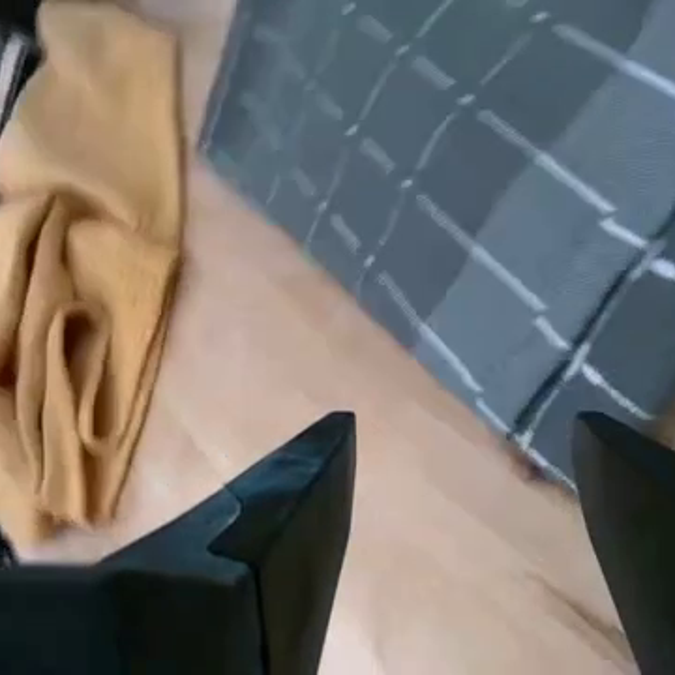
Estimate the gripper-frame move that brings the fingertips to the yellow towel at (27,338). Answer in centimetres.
In the end effector's own frame, reaching the yellow towel at (27,338) takes a move of 22.7cm to the left, 6.1cm down and 21.8cm forward.
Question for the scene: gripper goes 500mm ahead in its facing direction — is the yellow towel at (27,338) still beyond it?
No
